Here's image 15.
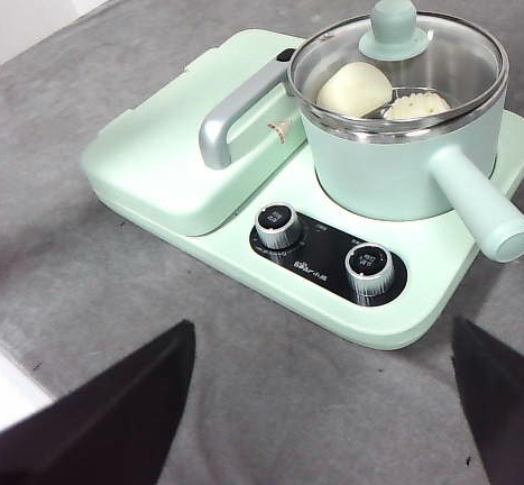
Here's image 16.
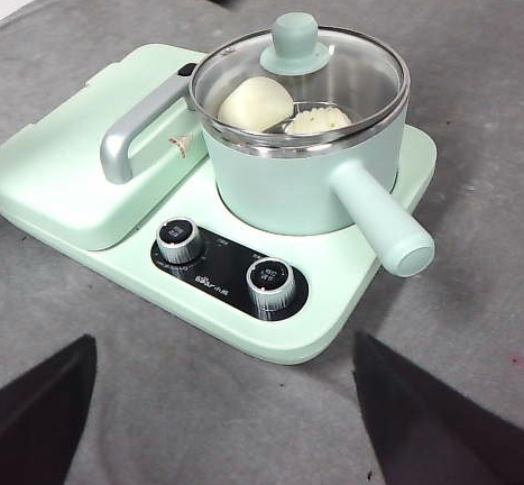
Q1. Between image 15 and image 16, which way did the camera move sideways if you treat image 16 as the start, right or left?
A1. Left

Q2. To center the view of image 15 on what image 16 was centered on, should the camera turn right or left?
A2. Right

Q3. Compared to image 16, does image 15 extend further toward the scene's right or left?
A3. Left

